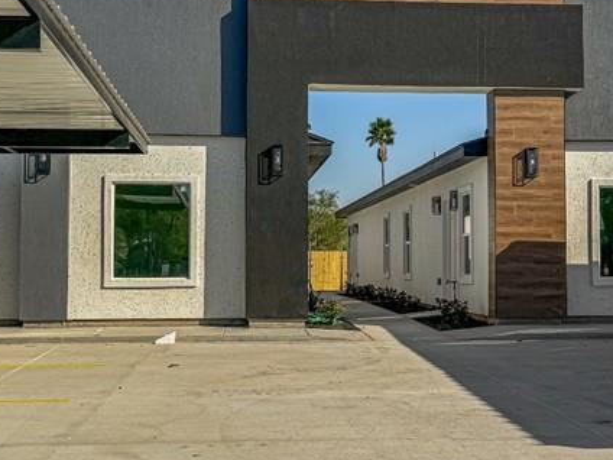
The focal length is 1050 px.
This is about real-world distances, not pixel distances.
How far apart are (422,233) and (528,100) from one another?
8310mm

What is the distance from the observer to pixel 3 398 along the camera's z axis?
433 inches

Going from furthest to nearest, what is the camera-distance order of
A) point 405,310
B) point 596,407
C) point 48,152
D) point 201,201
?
point 405,310 → point 201,201 → point 48,152 → point 596,407

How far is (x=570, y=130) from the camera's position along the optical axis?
20104 mm

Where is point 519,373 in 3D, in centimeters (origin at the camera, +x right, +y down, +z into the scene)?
(262, 176, 1283)

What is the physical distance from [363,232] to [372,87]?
20.1m

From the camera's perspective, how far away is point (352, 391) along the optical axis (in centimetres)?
1156

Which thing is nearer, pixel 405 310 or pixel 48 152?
pixel 48 152

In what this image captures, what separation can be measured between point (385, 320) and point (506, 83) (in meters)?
5.84

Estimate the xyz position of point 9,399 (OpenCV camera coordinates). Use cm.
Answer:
(-303, 173, 1090)

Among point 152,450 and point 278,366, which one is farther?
point 278,366

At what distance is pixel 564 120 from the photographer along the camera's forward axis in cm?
2001

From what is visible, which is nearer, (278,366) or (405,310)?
(278,366)

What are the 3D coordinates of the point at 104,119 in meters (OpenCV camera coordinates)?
(-2.84, -1.56, 14.92)

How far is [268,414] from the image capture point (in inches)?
394

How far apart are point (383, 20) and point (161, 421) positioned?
38.2 feet

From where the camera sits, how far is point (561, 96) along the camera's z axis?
19913 mm

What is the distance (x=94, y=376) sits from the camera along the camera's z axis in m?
12.8

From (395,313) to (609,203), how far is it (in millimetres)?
6541

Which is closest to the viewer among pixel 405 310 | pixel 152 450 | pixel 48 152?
pixel 152 450

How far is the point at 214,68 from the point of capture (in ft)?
64.6

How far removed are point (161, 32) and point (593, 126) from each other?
847 cm

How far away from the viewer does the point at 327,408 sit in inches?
407
